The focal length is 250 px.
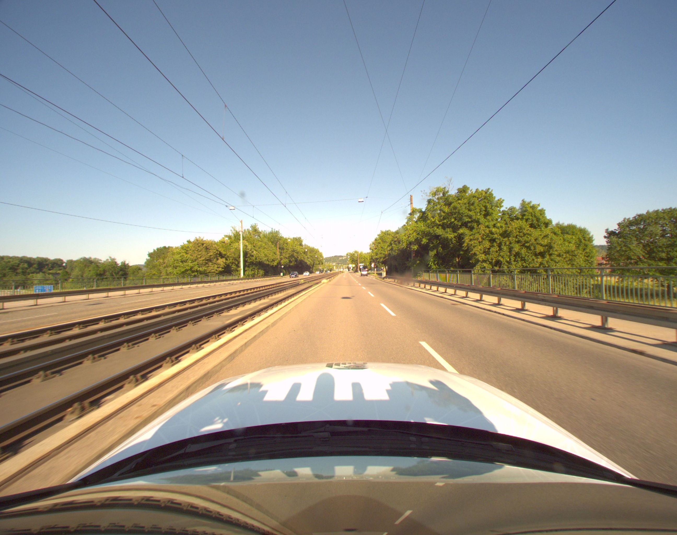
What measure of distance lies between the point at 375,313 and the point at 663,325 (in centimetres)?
615

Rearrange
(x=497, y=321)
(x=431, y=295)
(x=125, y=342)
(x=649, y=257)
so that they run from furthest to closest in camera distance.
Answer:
(x=649, y=257), (x=431, y=295), (x=497, y=321), (x=125, y=342)

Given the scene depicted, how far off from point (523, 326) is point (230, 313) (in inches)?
356

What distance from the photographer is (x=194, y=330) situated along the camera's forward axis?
6.62m

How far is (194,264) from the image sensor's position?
41.1 m

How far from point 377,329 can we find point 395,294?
948cm

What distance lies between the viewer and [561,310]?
8.06 meters

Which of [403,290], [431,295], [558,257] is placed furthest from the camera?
[558,257]

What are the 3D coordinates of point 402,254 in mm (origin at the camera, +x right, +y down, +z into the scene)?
(9665, -1891, 41272)

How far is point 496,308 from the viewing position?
9.02 meters

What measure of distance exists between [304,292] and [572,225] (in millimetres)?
54780

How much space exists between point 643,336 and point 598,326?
0.89m

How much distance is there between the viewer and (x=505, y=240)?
68.6ft

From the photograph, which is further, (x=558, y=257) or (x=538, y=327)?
(x=558, y=257)

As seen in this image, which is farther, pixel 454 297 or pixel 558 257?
pixel 558 257

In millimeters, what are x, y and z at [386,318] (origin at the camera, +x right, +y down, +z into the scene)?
(1320, 1574, 7675)

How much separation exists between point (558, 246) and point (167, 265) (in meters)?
56.1

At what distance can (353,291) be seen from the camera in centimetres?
1789

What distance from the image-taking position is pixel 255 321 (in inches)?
264

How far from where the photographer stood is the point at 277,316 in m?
7.35

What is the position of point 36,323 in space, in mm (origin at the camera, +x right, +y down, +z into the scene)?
(-10227, 1876, 8446)

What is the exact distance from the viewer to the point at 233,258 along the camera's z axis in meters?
50.7

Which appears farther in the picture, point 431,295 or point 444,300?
point 431,295
